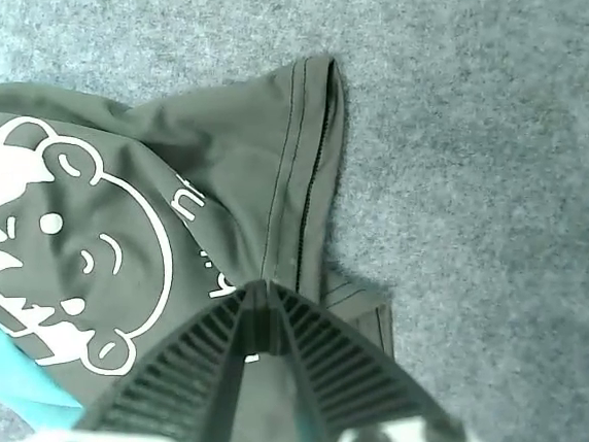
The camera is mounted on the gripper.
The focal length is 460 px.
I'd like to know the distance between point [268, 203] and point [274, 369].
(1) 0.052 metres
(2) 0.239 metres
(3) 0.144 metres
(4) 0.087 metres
4

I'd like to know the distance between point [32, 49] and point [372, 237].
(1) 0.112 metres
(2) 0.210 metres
2

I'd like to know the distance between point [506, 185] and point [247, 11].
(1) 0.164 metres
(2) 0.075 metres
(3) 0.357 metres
1

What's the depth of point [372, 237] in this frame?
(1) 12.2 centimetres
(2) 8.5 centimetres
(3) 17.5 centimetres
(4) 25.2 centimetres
4

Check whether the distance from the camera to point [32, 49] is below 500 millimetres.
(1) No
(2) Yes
2

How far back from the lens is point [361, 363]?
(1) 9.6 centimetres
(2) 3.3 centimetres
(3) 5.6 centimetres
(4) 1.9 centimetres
1

